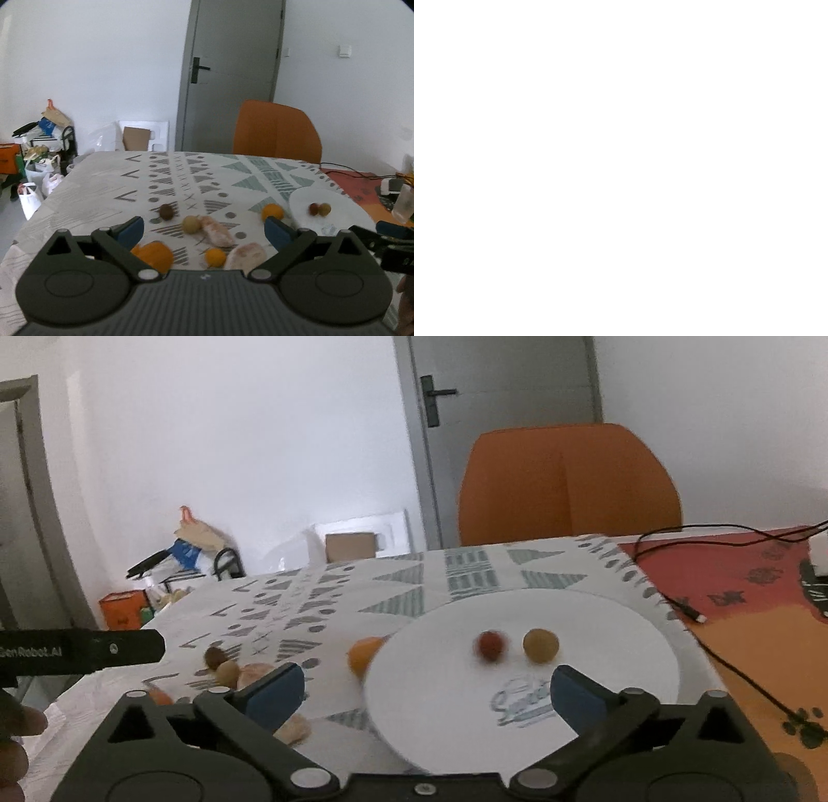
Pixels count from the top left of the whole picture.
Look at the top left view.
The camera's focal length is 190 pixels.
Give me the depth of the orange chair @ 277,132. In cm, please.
It's roughly 86.0 cm from the lens.
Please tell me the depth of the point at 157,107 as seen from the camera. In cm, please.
Approximately 160.3 cm.
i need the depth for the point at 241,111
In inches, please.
30.6 in or so.
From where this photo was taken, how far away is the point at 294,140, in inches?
33.8 in from the camera.
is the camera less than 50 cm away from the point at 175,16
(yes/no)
No.
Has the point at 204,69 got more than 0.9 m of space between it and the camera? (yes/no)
Yes.
